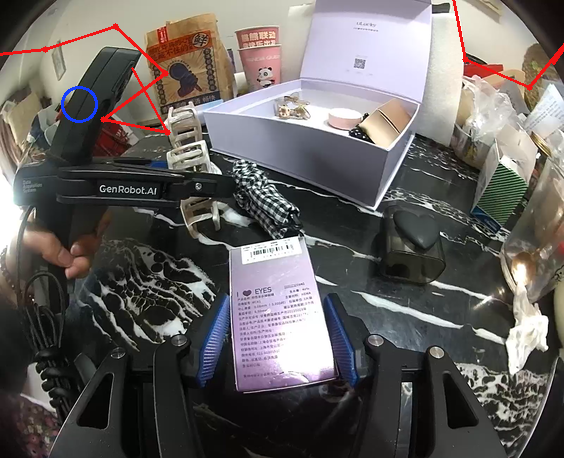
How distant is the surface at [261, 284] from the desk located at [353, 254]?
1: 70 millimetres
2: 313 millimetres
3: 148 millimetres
1
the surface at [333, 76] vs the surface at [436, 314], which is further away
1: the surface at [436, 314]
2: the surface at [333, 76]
2
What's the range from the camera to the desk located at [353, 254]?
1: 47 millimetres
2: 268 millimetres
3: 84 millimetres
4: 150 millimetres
4
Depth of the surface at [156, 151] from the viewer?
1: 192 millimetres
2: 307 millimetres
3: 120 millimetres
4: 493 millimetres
2
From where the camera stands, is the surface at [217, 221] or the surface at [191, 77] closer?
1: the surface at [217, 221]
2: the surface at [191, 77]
1
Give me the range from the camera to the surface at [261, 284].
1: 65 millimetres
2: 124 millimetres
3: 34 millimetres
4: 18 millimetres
2
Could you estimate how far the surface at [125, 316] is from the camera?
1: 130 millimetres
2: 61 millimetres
1
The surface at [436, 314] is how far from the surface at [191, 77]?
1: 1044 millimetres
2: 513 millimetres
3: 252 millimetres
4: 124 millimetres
2
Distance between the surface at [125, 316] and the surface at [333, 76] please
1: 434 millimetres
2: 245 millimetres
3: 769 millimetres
1
